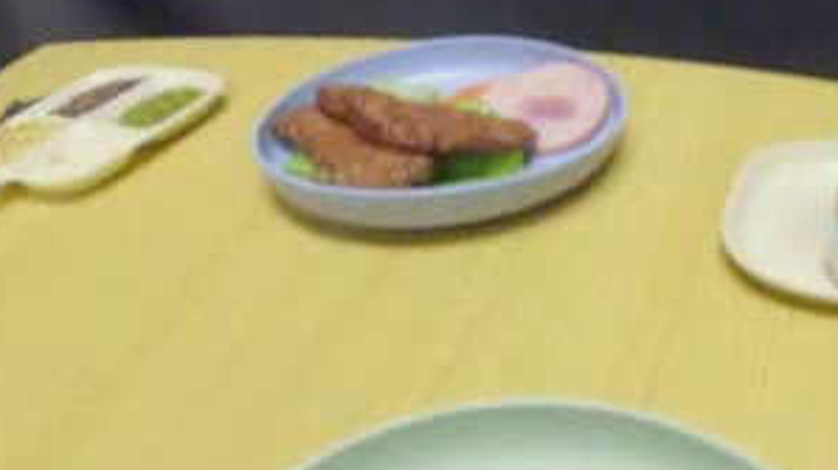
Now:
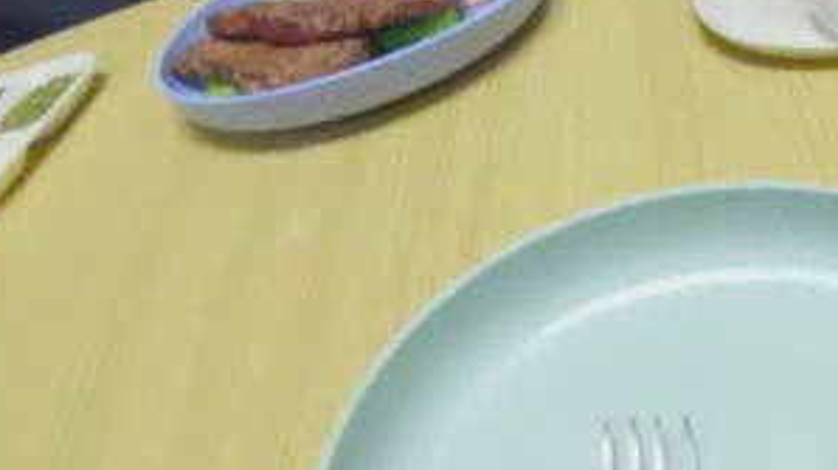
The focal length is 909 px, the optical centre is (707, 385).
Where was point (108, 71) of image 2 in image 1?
[229, 99]
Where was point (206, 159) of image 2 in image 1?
[270, 220]
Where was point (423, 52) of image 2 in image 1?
[474, 191]
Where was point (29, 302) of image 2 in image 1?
[74, 299]
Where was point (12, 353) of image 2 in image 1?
[43, 339]
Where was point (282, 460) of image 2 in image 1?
out of view
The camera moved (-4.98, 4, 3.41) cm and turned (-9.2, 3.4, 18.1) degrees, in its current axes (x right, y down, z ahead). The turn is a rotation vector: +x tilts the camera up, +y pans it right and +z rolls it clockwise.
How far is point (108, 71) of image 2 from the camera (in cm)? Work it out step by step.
Match in image 1: (229, 99)
Lens distortion: too large to triangulate
Estimated depth ≈ 44.7 cm
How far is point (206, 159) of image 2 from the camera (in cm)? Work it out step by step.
Match in image 1: (270, 220)
Lens distortion: too large to triangulate
Estimated depth ≈ 36.1 cm
